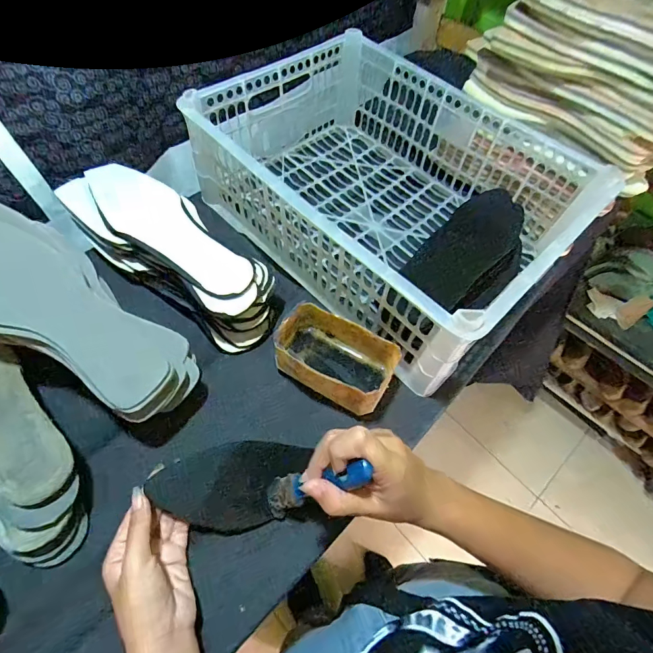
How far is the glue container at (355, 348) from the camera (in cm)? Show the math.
Opposite edges: (277, 327), (388, 387)
Real size ~ 13.9 cm
Apparent size = sqrt((388 - 277)**2 + (387 - 327)**2) = 126 px
Focal length ~ 380 px
Distance = focal length * real size / apparent size = 380 * 13.9 / 126 = 41.9 cm
